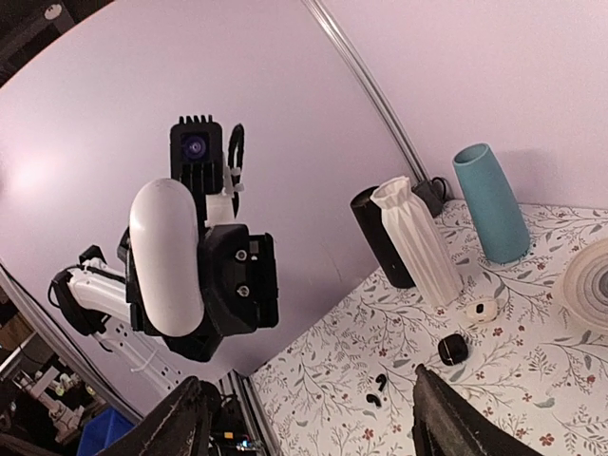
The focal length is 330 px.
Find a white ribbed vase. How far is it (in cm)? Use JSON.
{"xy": [408, 222], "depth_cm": 48.6}
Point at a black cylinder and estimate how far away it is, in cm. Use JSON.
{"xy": [368, 214], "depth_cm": 59.5}
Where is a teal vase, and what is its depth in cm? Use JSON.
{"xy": [497, 216], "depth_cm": 48.2}
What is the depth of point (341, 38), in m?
0.750
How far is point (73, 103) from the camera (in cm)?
56.6
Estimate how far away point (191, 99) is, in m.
0.665
